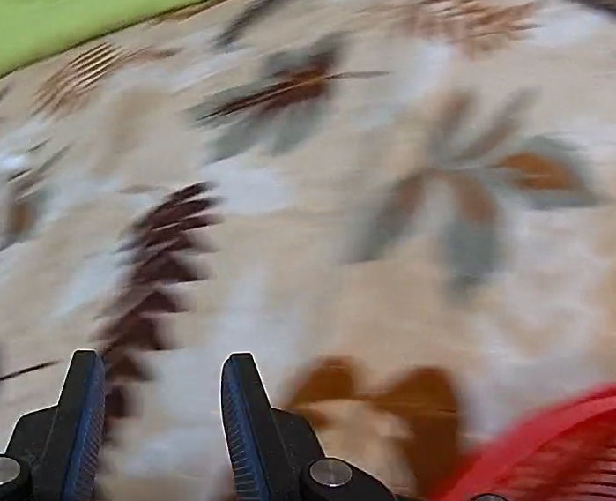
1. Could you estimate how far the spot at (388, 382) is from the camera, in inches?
About 9.2 in.
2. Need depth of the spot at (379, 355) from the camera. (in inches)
About 9.5 in.
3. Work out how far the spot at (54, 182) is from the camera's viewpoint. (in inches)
About 14.6 in.
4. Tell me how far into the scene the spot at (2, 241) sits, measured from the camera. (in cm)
About 33.9 cm.
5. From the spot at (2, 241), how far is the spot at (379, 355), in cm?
About 27.1 cm.
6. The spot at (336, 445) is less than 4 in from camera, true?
No.
